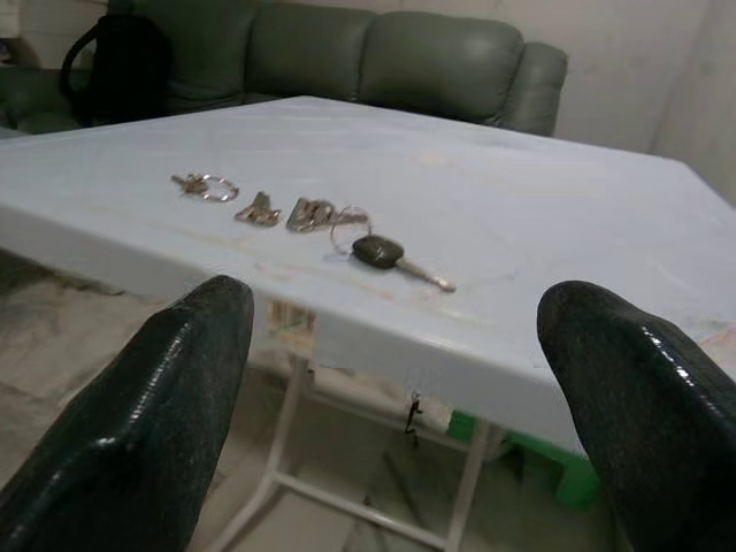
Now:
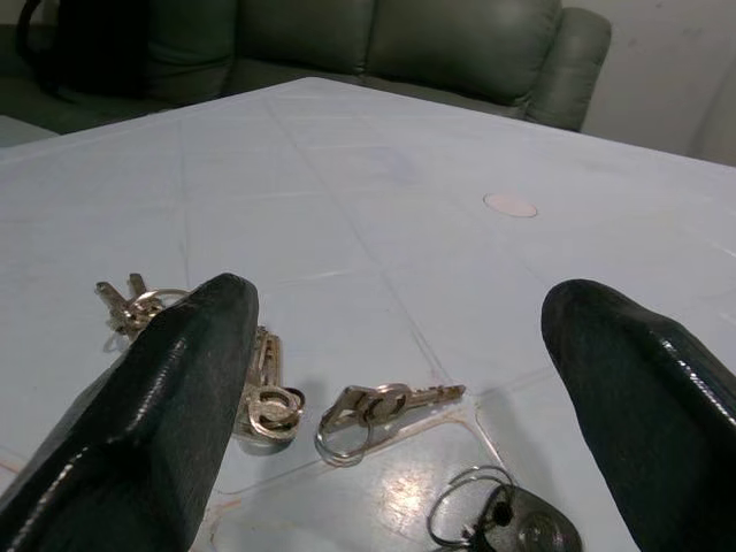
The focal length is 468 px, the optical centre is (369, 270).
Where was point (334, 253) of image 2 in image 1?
[307, 173]
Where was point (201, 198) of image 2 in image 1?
[224, 149]
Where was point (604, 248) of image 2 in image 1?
[494, 182]
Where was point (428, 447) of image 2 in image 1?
[344, 231]
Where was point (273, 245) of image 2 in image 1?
[269, 169]
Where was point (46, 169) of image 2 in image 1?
[124, 134]
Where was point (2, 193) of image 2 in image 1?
[102, 143]
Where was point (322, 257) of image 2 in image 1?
[299, 174]
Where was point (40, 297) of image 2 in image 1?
[138, 179]
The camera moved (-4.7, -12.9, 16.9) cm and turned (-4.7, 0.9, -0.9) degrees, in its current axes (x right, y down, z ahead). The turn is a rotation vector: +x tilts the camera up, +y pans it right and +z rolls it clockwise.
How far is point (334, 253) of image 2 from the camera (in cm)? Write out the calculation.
Match in image 1: (307, 173)
Lens distortion: small
With the camera's turn undone = (307, 173) rotated by (4.7, -0.9, 0.9) degrees = (300, 131)
Parallax in y = 131 - 253 = -122 px
Pixels from centre = 131 - 270 = -139 px
Depth = (focal length * move down - pixels from centre * move ahead) / parallax = (468 * (-12.9) - (-139) * 16.9) / (-122) = (-6037.2 - (-2349.1)) / (-122) = -3688.1 / (-122) = 30.2 cm
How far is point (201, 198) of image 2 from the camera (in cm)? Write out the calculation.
Match in image 1: (224, 149)
Lens distortion: small
With the camera's turn undone = (224, 149) rotated by (4.7, -0.9, 0.9) degrees = (214, 104)
Parallax in y = 104 - 198 = -94 px
Pixels from centre = 104 - 270 = -166 px
Depth = (focal length * move down - pixels from centre * move ahead) / parallax = (468 * (-12.9) - (-166) * 16.9) / (-94) = (-6037.2 - (-2805.4)) / (-94) = -3231.8 / (-94) = 34.4 cm
